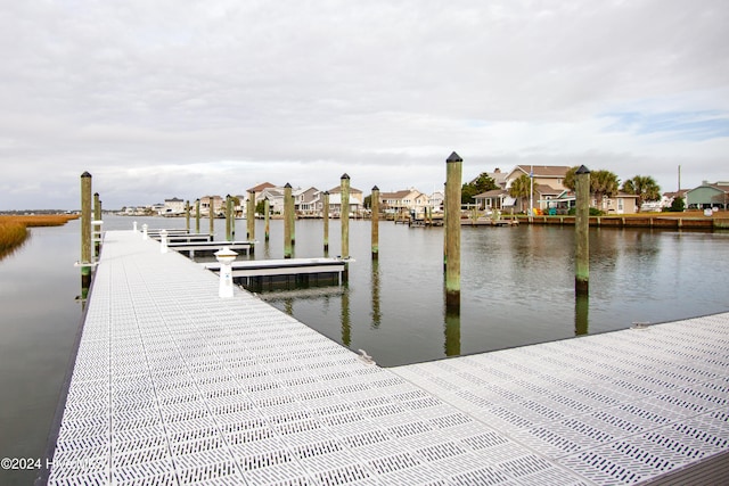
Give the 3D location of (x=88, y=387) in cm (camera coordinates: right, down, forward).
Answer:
(-282, 148, 502)

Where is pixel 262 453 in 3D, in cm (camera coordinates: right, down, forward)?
(-78, 160, 374)

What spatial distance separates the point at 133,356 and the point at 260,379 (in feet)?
6.02

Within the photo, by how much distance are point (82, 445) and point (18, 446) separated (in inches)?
103

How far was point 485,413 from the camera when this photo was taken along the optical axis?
14.7 ft

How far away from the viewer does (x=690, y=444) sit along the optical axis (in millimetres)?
3934

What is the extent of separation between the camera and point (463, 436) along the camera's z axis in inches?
158

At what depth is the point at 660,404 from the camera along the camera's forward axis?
4809 millimetres

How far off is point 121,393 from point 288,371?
173cm

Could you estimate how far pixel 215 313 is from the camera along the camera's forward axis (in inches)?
343

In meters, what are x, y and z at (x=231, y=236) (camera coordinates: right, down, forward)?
(-10.32, -0.53, 38.25)

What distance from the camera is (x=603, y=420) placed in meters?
4.40

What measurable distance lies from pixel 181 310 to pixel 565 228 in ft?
170

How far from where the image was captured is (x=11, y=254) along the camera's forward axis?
90.0 ft

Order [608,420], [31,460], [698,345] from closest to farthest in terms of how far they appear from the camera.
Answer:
1. [608,420]
2. [31,460]
3. [698,345]

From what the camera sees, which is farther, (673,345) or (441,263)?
(441,263)

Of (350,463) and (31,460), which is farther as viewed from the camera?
(31,460)

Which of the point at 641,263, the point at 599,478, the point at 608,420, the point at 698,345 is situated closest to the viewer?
the point at 599,478

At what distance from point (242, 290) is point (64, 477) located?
7.94m

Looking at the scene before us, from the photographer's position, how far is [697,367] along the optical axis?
6008 millimetres

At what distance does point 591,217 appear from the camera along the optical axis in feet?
188

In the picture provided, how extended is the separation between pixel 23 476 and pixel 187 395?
1.81 m

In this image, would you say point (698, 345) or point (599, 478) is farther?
point (698, 345)
